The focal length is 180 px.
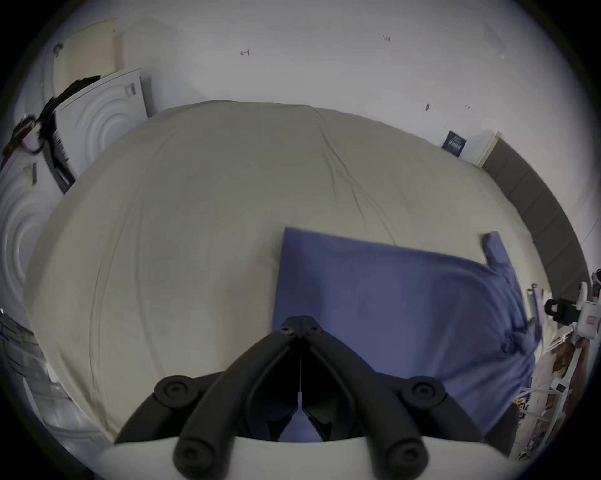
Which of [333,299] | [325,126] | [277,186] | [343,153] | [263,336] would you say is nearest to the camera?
[263,336]

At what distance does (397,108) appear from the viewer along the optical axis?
676mm

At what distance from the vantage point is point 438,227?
0.910ft

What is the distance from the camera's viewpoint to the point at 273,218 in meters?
0.247

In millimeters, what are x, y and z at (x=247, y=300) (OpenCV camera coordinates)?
(-57, 64, 178)

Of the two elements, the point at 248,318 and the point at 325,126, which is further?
the point at 325,126

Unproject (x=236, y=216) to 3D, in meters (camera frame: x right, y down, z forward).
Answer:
(-0.093, -0.036, 0.245)

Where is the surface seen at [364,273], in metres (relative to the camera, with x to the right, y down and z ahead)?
(0.079, 0.041, 0.209)

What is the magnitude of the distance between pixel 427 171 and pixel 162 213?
0.654 meters

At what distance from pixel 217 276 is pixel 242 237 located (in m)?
0.060

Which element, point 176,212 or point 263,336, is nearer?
point 263,336

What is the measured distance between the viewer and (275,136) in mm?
429

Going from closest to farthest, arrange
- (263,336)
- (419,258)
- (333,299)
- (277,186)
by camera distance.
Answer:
1. (263,336)
2. (333,299)
3. (419,258)
4. (277,186)

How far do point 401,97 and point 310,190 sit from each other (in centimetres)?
88.8

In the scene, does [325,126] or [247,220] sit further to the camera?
[325,126]

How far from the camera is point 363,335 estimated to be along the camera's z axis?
0.541ft

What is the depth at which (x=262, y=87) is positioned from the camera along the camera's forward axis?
651 mm

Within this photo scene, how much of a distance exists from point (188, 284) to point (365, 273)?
0.214 meters

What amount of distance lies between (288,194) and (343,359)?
25.5cm

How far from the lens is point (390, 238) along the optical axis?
247 mm

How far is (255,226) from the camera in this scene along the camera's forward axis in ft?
0.775

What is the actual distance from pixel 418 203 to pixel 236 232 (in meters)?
0.347

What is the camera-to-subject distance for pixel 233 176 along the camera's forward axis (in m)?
0.301
